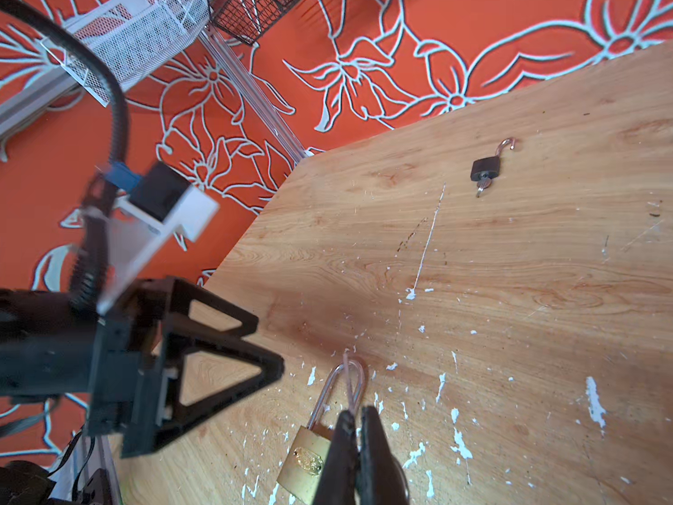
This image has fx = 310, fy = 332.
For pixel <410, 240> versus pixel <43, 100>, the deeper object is pixel <43, 100>.
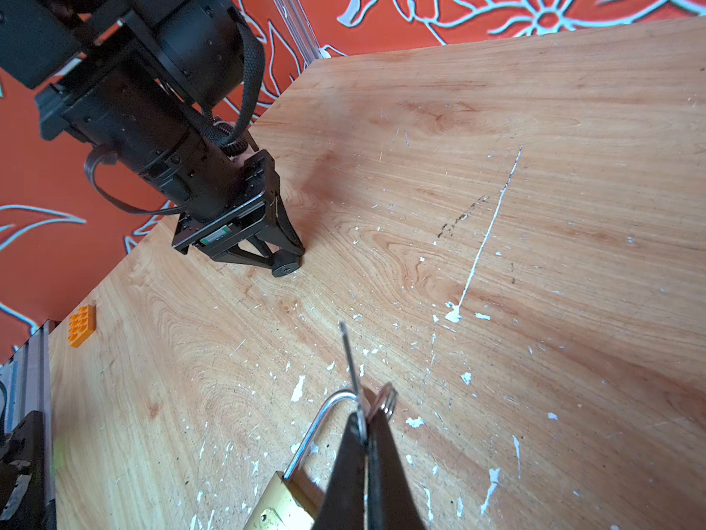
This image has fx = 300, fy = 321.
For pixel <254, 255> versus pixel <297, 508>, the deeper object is pixel <254, 255>.
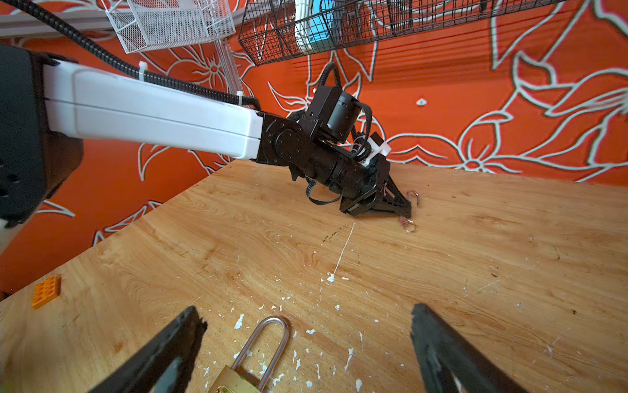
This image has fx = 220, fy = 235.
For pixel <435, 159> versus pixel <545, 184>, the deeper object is pixel <435, 159>.
